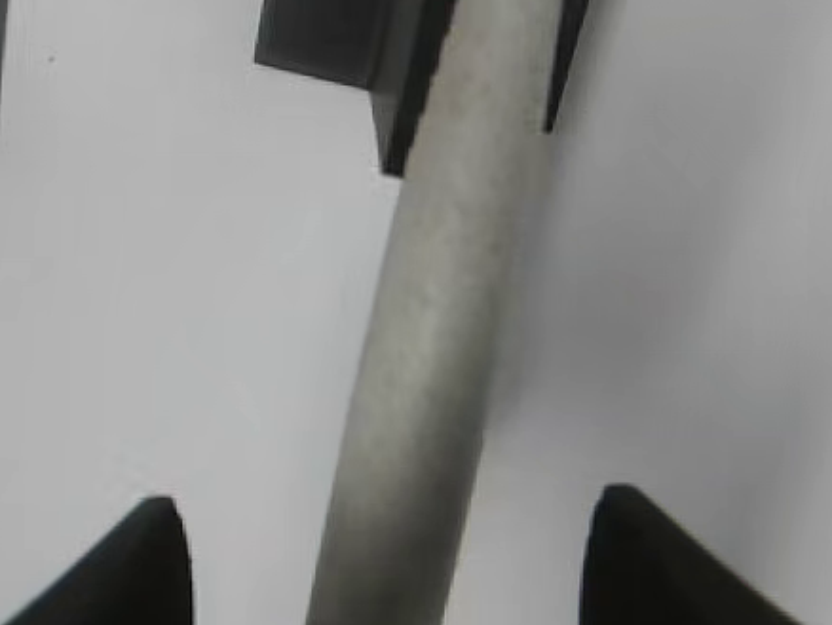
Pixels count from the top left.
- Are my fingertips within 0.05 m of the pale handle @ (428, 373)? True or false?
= True.
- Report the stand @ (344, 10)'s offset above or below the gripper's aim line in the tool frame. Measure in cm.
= up by 6.0
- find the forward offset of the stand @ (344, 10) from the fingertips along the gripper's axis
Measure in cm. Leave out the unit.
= 14.3
